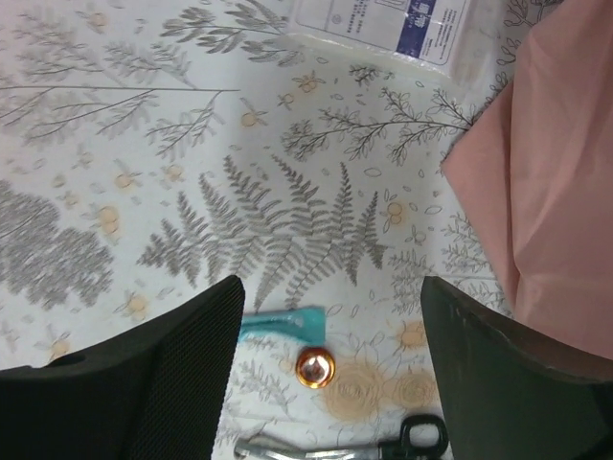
Q1. What depth does the camera see pixel (228, 147) at?
A1. 26.1 centimetres

Q2. How far away does pixel (408, 20) sit from the point where this was shot?
A2. 22.4 centimetres

Q3. Estimate the true distance between pixel (412, 140) and pixel (408, 20).
A3. 6.7 centimetres

Q4. Say which is nearer to the lens: pixel (267, 54) or pixel (130, 400).
A4. Pixel (130, 400)

